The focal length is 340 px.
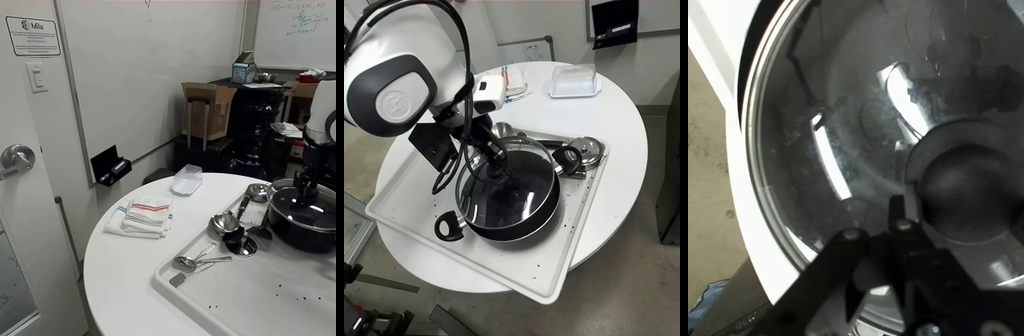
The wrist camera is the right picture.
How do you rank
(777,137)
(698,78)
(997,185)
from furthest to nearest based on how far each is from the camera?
1. (698,78)
2. (777,137)
3. (997,185)

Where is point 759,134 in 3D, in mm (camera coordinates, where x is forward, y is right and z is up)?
(213, -56, 20)

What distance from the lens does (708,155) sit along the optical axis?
1.439m

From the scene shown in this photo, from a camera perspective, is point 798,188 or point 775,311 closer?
point 775,311

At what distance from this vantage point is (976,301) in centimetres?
8.0

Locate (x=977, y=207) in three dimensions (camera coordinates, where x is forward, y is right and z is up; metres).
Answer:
(0.145, 0.053, -0.017)

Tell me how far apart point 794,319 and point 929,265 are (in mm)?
38

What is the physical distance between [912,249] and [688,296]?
1.915 metres

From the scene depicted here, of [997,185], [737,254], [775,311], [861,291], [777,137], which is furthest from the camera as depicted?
[737,254]

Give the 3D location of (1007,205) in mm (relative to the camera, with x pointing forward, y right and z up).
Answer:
(144, 67, -17)

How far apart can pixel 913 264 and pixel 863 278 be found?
23 millimetres

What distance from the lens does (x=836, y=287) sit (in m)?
0.094

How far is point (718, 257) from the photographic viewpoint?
5.333 feet

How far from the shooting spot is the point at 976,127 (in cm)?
15.6

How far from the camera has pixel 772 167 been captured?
0.718ft

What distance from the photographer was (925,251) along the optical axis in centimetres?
10.3

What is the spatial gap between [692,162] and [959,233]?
1.492 metres

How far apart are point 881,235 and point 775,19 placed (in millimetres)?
131

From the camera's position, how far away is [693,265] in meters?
1.673

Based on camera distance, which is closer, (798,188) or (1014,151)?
(1014,151)

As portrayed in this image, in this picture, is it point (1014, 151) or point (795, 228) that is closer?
point (1014, 151)

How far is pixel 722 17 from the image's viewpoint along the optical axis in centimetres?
34.5

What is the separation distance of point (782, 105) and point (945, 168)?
109 millimetres
